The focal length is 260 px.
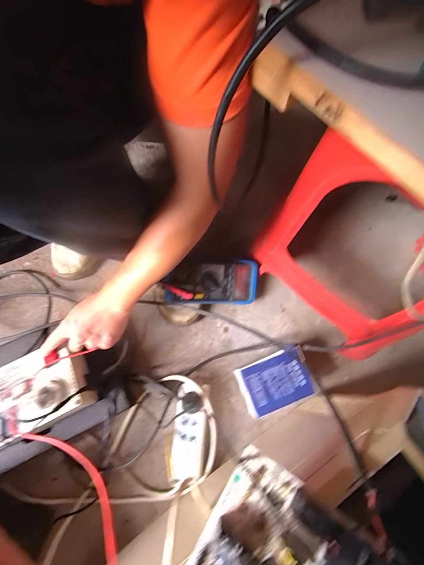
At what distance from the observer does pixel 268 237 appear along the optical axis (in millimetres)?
493

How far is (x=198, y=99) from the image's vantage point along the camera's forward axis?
21.7 cm

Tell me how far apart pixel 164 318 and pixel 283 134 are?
587 mm

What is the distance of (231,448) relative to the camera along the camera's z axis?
0.510 m

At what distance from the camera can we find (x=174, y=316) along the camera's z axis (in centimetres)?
54.2

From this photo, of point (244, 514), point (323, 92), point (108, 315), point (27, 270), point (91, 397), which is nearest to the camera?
point (323, 92)

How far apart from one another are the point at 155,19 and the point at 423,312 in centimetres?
43.5

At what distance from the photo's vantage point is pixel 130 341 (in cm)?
54.3

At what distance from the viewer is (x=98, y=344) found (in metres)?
0.408

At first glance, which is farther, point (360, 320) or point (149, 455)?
point (149, 455)

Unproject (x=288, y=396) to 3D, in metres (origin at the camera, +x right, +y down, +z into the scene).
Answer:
(0.130, 0.195, 0.438)

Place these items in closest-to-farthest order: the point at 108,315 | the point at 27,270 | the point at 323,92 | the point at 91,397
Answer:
the point at 323,92
the point at 108,315
the point at 91,397
the point at 27,270

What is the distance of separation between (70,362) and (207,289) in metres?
0.274

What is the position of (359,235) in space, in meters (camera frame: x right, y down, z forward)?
(0.381, -0.121, 0.664)

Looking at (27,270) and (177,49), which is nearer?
(177,49)

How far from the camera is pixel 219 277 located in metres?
0.528

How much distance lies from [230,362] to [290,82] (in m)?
0.469

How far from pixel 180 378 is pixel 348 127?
1.500ft

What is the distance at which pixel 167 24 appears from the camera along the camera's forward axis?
187 mm

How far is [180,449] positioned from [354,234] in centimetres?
63.9

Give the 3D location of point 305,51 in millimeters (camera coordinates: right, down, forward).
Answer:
(67, -165, 183)

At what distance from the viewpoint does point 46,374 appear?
42.8cm

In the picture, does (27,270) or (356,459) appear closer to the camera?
(356,459)
